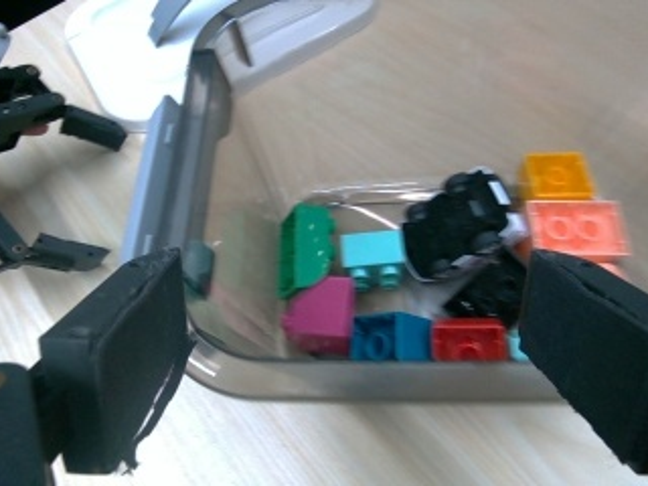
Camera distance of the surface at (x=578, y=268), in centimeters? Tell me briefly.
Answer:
In this image, the depth of the surface at (x=578, y=268) is roughly 8.4 cm.
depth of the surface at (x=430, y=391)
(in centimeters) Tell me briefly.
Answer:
Looking through the camera, the surface at (x=430, y=391) is about 11.0 cm away.
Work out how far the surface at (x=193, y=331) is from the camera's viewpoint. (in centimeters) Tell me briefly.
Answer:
The surface at (x=193, y=331) sits 12.2 cm from the camera.
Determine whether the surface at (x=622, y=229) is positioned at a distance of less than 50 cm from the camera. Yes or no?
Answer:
Yes
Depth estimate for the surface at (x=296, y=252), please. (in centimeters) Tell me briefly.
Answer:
In camera coordinates, the surface at (x=296, y=252) has a depth of 23.0 cm.
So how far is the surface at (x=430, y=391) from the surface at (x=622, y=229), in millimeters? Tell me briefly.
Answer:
Measured point to point, the surface at (x=430, y=391) and the surface at (x=622, y=229) are 222 mm apart.
